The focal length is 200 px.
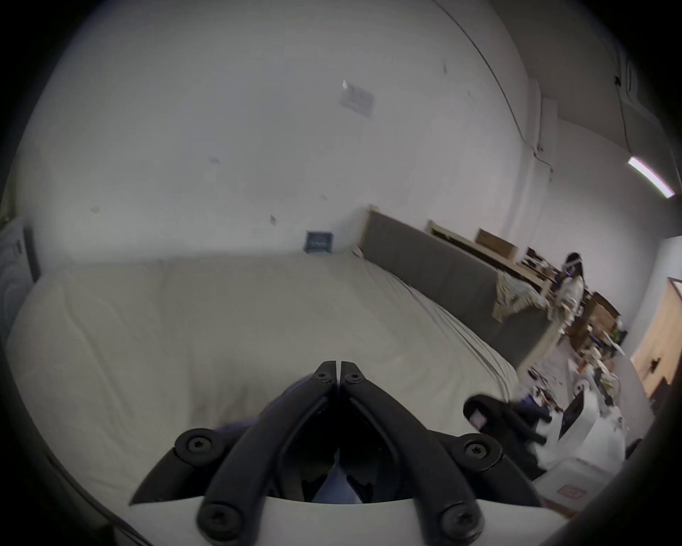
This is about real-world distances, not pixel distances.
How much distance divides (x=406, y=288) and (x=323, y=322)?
0.491 metres

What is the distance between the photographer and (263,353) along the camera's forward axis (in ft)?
1.552

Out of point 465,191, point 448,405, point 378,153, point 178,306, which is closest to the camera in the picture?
point 448,405

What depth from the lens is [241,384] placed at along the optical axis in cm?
37.6

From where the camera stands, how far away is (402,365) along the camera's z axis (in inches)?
21.36

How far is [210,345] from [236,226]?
660 millimetres

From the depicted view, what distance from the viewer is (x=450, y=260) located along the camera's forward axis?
30.98 inches

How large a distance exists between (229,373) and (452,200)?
2233 mm

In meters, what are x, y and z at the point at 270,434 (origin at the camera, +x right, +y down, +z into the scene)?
(-0.023, 0.051, 0.049)

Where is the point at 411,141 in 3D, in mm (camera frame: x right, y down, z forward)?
(510, -967, 1219)

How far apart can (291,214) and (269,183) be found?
211 mm

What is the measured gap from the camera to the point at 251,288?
2.325ft

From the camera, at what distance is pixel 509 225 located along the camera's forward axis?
2.783m

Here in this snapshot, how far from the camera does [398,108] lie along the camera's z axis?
1.028 m

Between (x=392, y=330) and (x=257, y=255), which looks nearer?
(x=392, y=330)

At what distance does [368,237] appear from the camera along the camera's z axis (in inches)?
47.91

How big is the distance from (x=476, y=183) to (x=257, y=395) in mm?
2748

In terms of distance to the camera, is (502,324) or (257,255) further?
(257,255)

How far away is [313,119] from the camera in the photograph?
836 millimetres

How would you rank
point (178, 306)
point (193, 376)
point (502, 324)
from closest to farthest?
point (193, 376)
point (178, 306)
point (502, 324)

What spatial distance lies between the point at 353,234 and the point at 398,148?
2.292ft

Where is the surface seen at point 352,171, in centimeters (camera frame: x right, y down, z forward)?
(6.4, -61.6, 111.6)
